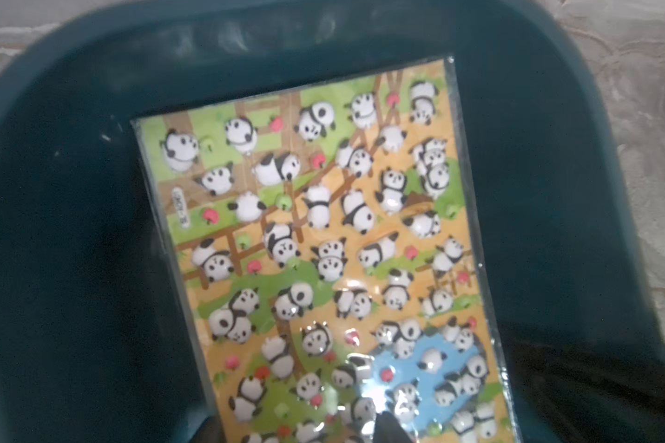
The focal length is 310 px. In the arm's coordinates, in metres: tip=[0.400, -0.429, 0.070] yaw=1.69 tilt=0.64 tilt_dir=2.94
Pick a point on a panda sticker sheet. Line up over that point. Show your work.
Panda sticker sheet: at (318, 225)
Going straight down, the gripper lands at: (299, 427)
Offset right in the image ≈ 0.004 m
Offset up in the image ≈ 0.056 m
Image right, in the arm's axes = (cos(yaw), sin(yaw)) = (cos(1.69), sin(1.69)) = (-0.119, 0.993)
Image up, in the arm's axes = (-sin(yaw), cos(yaw)) = (-0.993, -0.119)
Move = offset right × image right + offset up × image up = 0.004 × (-0.119, 0.993) + 0.056 × (-0.993, -0.119) = (-0.056, -0.003) m
New position = tip + move = (0.400, -0.429) + (-0.056, -0.003) = (0.344, -0.432) m
Length of the move = √((-0.056)² + (-0.003)²) = 0.056 m
Already lined up (within 0.02 m)? 0.056 ≥ 0.02, so no
